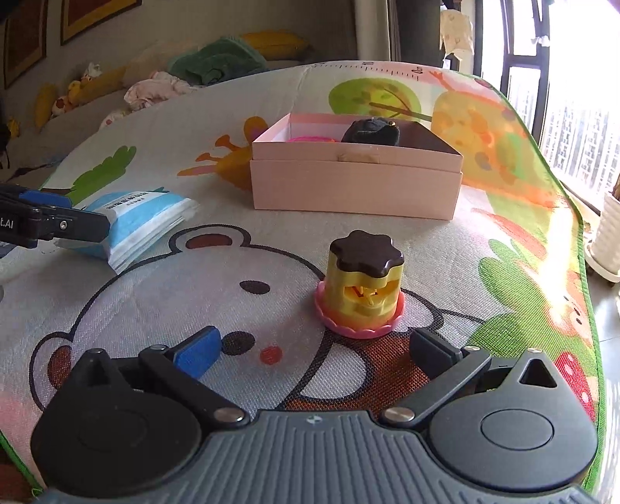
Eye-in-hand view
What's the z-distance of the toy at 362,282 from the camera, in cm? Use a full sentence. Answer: The toy at 362,282 lies at roughly 14.5 cm from the camera.
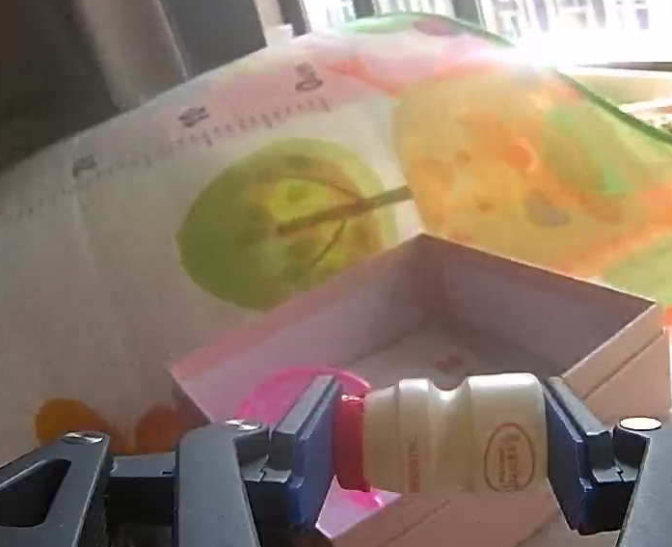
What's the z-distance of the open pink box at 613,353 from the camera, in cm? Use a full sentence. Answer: The open pink box at 613,353 lies at roughly 30.9 cm from the camera.
